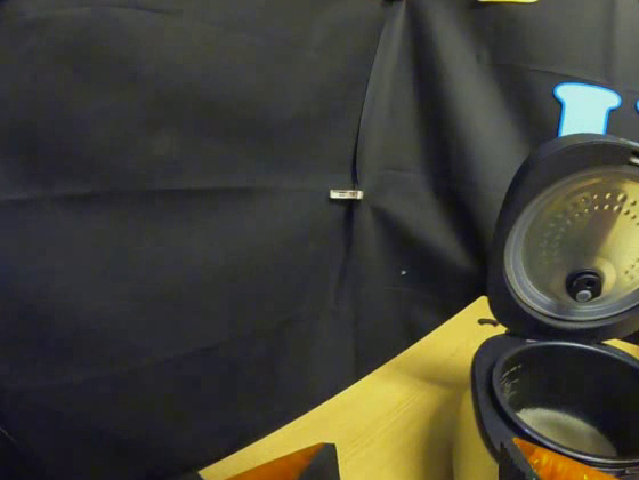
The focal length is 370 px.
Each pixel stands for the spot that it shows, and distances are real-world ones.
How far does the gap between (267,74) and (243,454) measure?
80.8 centimetres

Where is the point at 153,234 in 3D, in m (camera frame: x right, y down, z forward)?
(-0.334, -0.020, 0.674)

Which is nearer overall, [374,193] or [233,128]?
[233,128]

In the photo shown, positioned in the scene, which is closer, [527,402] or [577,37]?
[527,402]

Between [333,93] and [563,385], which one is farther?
[333,93]

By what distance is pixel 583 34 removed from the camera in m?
0.63

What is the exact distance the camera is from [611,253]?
296mm

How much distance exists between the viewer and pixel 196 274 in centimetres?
75.8

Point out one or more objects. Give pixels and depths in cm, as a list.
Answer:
- light wooden table (386, 479): 32.4 cm
- rice cooker (574, 412): 32.1 cm

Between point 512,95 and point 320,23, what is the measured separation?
1.817 feet

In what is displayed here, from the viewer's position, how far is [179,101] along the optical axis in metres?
0.64

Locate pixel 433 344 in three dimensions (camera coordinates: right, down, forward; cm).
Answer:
(20.7, 22.2, 63.0)

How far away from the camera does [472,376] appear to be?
12.03 inches

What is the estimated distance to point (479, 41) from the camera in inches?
33.00

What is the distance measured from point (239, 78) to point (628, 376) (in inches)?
35.18

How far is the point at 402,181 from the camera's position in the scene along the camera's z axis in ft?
3.29

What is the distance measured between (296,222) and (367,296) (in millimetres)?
356

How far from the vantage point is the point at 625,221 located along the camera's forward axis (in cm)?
27.1
